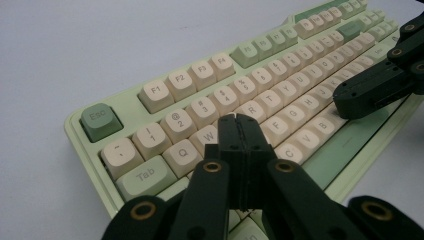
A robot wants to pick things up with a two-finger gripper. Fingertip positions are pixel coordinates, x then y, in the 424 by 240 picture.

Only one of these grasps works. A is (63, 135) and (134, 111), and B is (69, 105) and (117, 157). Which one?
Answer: A

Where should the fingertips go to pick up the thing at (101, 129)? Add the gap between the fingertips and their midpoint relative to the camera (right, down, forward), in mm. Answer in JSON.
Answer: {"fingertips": [[66, 142], [130, 108]], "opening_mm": 40, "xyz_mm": [-67, 2, 130]}

